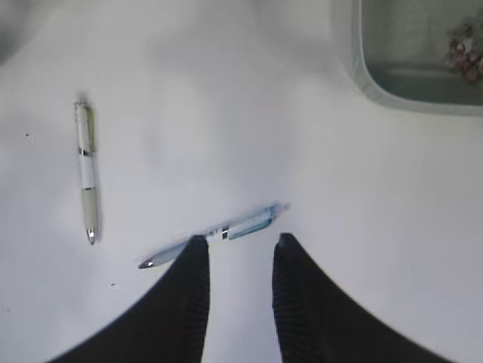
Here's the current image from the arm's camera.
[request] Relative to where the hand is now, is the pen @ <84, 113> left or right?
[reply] left
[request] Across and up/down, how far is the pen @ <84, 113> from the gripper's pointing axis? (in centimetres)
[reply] left by 14.4 cm, down by 2.8 cm
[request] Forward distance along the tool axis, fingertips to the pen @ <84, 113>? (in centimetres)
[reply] 25.2 cm
